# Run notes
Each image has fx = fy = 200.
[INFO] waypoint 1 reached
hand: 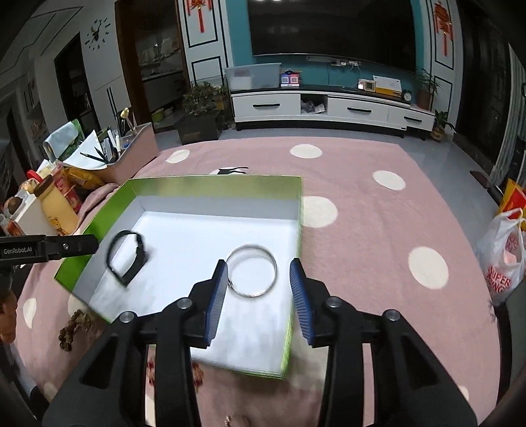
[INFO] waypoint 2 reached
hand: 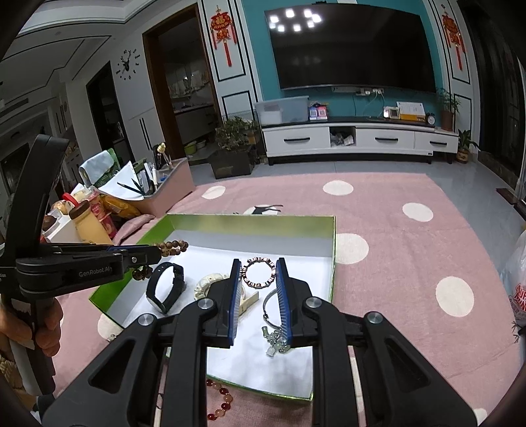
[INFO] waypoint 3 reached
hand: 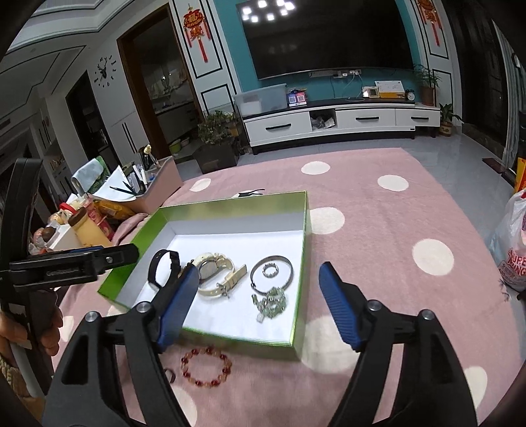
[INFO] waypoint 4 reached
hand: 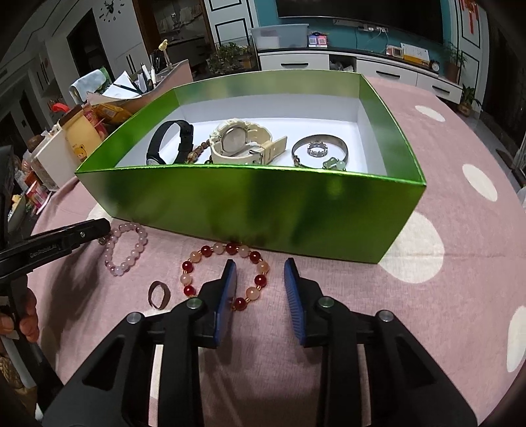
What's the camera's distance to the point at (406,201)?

7.1 cm.

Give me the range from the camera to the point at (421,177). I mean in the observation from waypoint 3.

33.9 cm.

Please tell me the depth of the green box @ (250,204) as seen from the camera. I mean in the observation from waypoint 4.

10.2 cm.

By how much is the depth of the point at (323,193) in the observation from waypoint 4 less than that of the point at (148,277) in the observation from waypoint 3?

17.1 cm.

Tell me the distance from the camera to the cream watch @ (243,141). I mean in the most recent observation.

20.9 cm.

